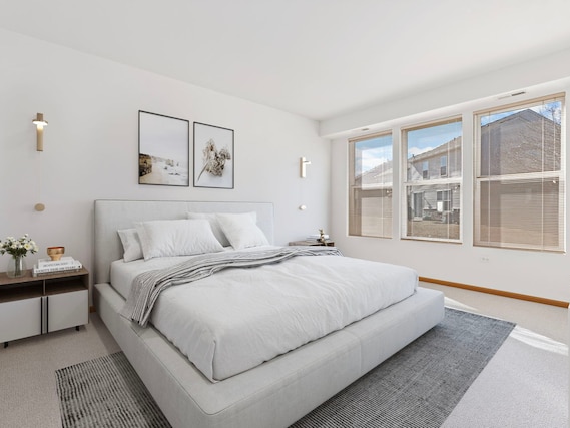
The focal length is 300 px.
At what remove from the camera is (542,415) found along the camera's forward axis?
1.69 m

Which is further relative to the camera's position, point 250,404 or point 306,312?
point 306,312

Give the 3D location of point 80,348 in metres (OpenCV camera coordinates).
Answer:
(-1.63, 1.07, 2.31)

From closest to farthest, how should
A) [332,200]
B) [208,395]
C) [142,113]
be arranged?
[208,395]
[142,113]
[332,200]

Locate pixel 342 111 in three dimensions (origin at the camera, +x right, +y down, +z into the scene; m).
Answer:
(0.94, -1.69, 4.98)

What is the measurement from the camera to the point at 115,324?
2204mm

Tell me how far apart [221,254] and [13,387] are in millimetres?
1638

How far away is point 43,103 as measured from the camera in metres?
2.76

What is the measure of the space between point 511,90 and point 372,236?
2680mm

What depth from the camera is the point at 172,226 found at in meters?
3.09

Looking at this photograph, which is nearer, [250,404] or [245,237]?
[250,404]

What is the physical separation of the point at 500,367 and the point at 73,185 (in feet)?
13.1

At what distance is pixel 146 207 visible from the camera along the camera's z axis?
3.31 m

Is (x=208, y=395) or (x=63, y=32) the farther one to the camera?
(x=63, y=32)

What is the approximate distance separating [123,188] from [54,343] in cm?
162

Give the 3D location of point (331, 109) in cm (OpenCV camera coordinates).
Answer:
(74, -169, 488)

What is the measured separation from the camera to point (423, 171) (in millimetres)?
4599

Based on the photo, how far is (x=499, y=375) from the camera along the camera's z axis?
2.07 metres

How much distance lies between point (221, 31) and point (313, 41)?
85cm

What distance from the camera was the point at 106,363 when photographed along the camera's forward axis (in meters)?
2.10

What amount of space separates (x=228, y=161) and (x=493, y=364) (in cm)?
351

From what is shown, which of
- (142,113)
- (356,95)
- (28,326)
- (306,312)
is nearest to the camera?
(306,312)

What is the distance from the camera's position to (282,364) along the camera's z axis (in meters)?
1.49
